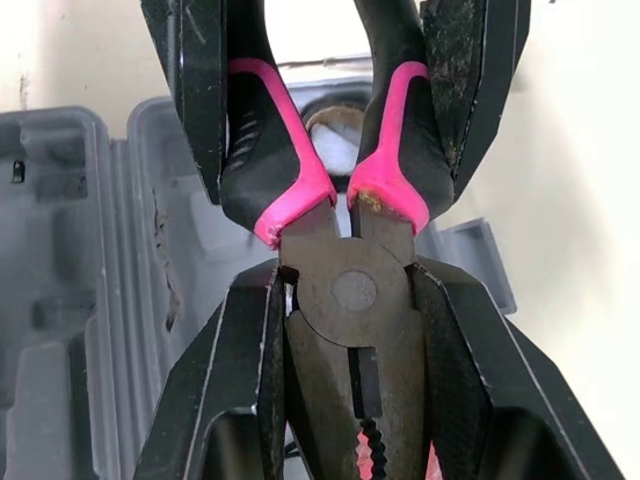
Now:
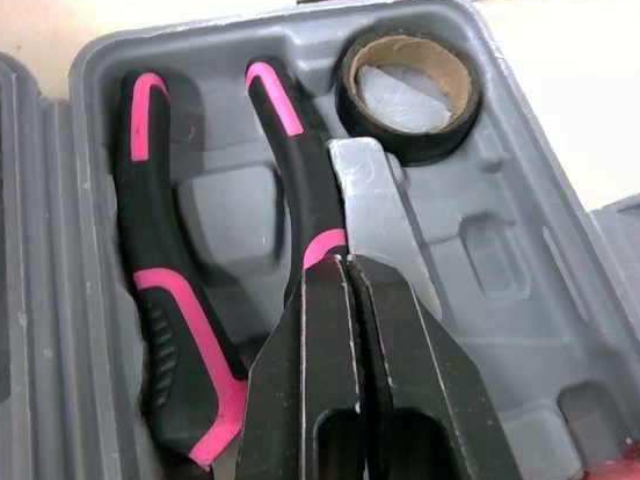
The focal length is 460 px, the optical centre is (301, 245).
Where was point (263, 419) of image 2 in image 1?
on the gripper
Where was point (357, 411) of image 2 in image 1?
on the gripper
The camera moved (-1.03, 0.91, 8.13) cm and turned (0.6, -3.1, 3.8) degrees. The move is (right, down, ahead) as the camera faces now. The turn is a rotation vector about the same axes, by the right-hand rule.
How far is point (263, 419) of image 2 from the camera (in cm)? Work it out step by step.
Match in image 1: it moves with the camera, so can't triangulate
Depth ≈ 5.7 cm
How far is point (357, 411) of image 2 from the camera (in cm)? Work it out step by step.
Match in image 1: it moves with the camera, so can't triangulate
Depth ≈ 5.7 cm
